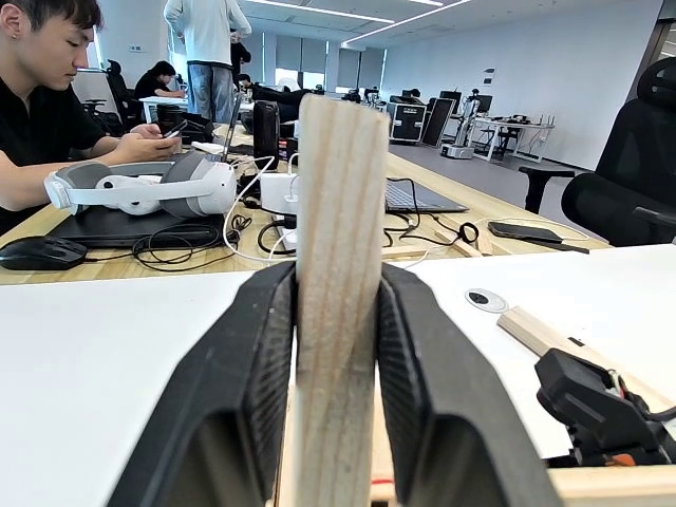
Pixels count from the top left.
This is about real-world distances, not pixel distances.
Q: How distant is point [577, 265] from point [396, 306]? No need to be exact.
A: ~0.67 m
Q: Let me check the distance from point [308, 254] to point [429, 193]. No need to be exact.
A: ~0.95 m
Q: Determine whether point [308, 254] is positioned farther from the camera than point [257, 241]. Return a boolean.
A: false
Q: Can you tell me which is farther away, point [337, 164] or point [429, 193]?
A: point [429, 193]
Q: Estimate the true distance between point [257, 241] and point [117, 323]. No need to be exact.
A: ~0.27 m
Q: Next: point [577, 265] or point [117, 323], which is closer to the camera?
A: point [117, 323]
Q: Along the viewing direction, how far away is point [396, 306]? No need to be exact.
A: ~0.07 m
